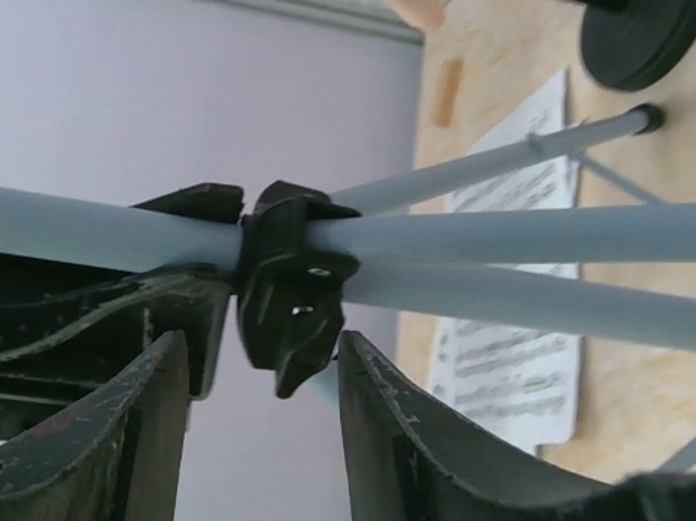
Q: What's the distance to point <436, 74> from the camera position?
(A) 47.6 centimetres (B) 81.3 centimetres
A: B
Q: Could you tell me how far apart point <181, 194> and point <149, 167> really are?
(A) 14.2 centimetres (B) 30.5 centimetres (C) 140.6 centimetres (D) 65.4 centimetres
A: D
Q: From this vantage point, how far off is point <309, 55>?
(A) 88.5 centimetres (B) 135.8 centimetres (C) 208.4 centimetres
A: A
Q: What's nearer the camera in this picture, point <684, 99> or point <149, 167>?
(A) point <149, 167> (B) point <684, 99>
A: B
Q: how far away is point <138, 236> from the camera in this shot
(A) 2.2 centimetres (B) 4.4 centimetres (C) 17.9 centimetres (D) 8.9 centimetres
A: C
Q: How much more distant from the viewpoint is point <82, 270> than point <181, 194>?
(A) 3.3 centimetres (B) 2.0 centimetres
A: A
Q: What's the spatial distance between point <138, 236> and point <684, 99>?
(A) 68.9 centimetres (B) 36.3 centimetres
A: B
